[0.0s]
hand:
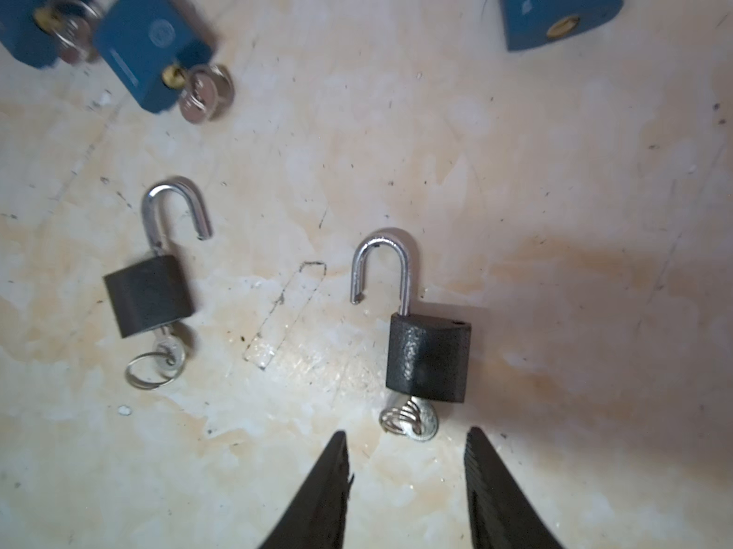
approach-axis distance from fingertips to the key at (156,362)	5.1 cm
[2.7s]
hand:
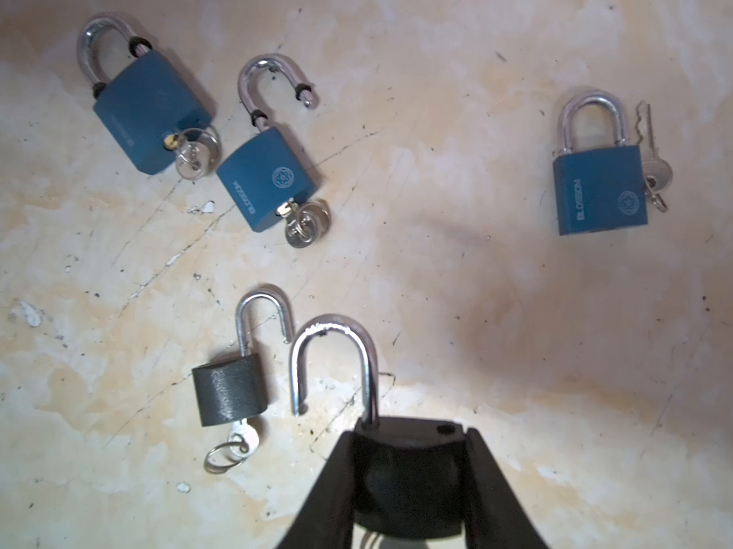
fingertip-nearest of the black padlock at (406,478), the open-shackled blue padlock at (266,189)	the black padlock
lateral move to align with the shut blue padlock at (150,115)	12.3 cm left
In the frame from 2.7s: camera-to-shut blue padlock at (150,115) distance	15.4 cm
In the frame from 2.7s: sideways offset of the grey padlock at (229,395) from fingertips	8.5 cm left
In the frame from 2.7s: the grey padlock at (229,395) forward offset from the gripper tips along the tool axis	5.3 cm
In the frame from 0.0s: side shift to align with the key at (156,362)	11.3 cm left
